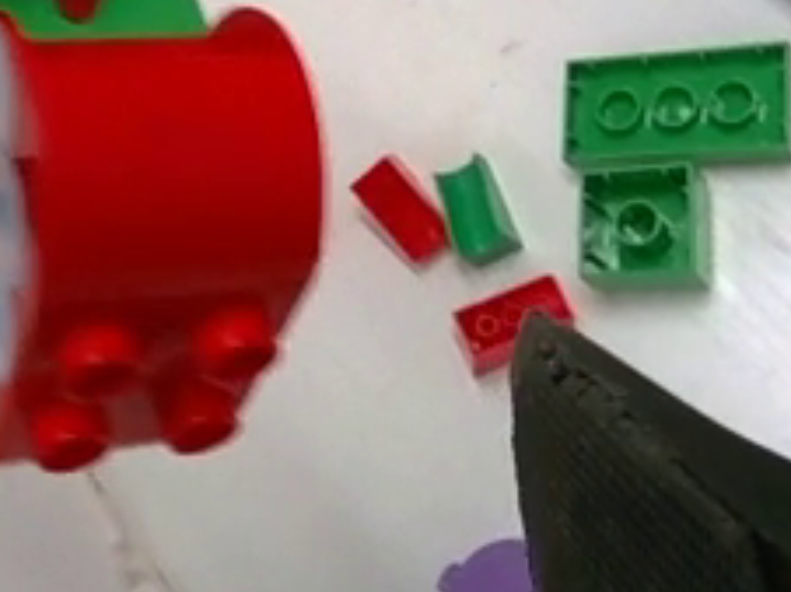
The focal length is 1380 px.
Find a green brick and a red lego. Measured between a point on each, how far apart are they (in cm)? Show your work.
Green brick: pixel (708, 103), depth ≈ 39.3 cm
Red lego: pixel (131, 183), depth ≈ 13.9 cm
Offset across the image ≈ 15.3 cm
Depth offset = 39.3 − 13.9 = 25.4 cm
Distance = √(offset across the image² + depth offset²) = √(15.3² + 25.4²) = 29.7 cm
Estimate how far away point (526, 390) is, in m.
0.140
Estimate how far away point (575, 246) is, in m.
0.410
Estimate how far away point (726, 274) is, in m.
0.385
